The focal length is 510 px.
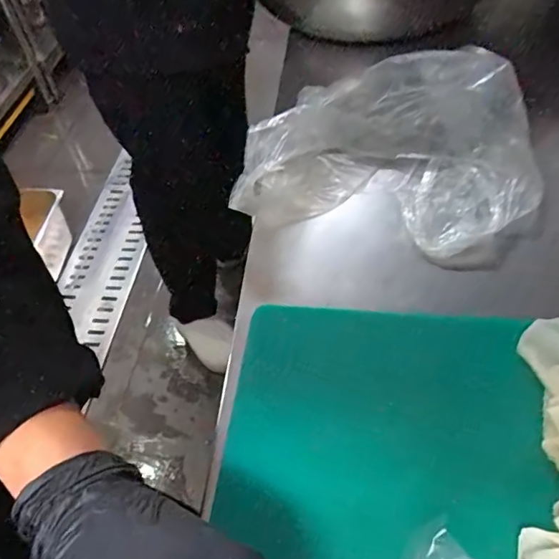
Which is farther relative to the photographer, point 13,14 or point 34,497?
point 13,14

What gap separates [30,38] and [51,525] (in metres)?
2.445

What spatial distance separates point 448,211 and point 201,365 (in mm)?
1083

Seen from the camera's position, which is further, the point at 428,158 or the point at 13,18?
the point at 13,18

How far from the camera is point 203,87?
1.057 meters

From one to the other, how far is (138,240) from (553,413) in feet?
5.147

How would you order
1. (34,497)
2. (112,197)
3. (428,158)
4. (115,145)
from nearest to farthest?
(34,497), (428,158), (112,197), (115,145)

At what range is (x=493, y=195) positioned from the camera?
47.4cm

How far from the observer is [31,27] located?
212.7 cm

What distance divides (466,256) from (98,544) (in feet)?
1.178

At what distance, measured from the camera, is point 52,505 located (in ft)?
0.665

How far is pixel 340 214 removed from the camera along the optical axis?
1.623 ft

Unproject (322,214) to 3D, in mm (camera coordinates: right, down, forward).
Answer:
(42, -63, 498)

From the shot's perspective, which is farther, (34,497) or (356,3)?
(356,3)

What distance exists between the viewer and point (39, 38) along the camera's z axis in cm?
216.4

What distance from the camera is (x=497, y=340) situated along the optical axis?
35.7 centimetres

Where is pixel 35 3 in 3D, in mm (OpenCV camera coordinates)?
(-970, -1098, 2043)

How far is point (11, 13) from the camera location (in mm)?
2056

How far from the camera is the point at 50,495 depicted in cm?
20.5

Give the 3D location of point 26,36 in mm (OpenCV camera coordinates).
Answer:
(-1052, -1010, 2140)

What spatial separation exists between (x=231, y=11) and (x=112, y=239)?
117.8 centimetres

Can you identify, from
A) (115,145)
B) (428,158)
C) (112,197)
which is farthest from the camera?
(115,145)

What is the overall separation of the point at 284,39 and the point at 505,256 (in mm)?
513
